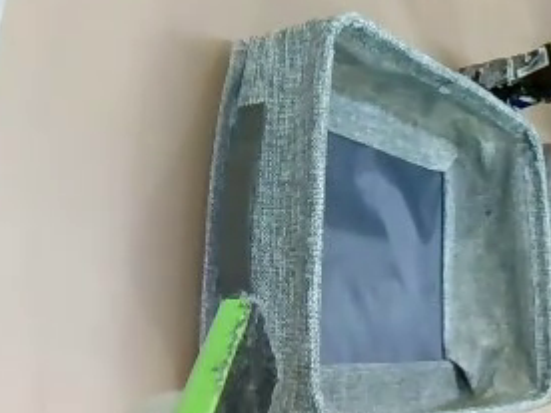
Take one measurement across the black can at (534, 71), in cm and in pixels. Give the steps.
True span ≈ 4.6 cm
Endpoints: (527, 51), (545, 102)
Span in the image = √((545 - 527)² + (102 - 51)²) = 54 px
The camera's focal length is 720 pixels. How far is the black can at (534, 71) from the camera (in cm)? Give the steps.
Distance = focal length × true span / span in the image = 720 × 4.6 / 54 = 61.3 cm
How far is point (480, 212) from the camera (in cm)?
59.8
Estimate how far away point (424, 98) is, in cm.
50.3
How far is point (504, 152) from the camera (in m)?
0.587
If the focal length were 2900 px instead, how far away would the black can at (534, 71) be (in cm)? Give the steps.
Distance = focal length × true span / span in the image = 2900 × 4.6 / 54 = 247.0 cm
